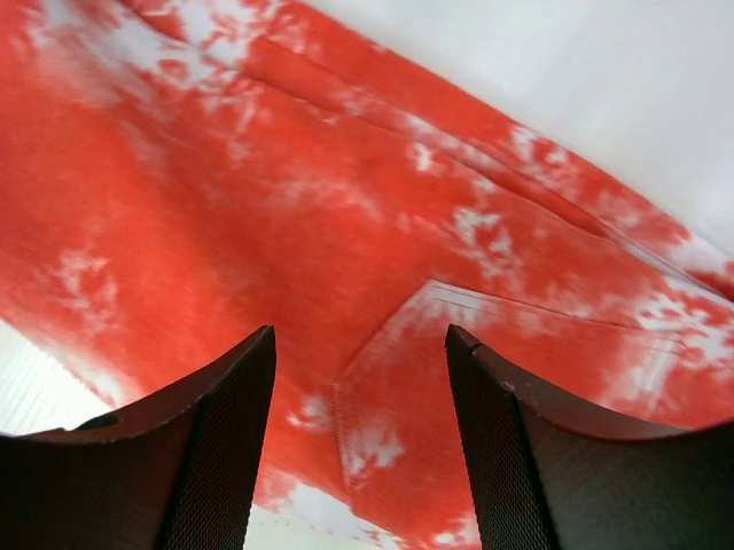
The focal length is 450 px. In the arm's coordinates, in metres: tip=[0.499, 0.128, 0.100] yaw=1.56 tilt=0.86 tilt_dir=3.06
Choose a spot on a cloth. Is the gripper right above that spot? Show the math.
Cloth: pixel (227, 166)
Where the gripper would land: (350, 320)
Gap right in the picture ≈ -0.057 m
Gap up in the picture ≈ 0.071 m
Picture right, in the arm's axes = (cos(yaw), sin(yaw)) = (cos(1.56), sin(1.56)) = (0.011, 1.000)
Picture up, in the arm's axes = (-sin(yaw), cos(yaw)) = (-1.000, 0.011)
Move = gap right × picture right + gap up × picture up = -0.057 × (0.011, 1.000) + 0.071 × (-1.000, 0.011) = (-0.072, -0.056) m
New position = tip + move = (0.499, 0.128) + (-0.072, -0.056) = (0.427, 0.072) m
Length of the move = √((-0.072)² + (-0.056)²) = 0.091 m
Lined up (within 0.02 m)? 0.091 ≥ 0.02, so no
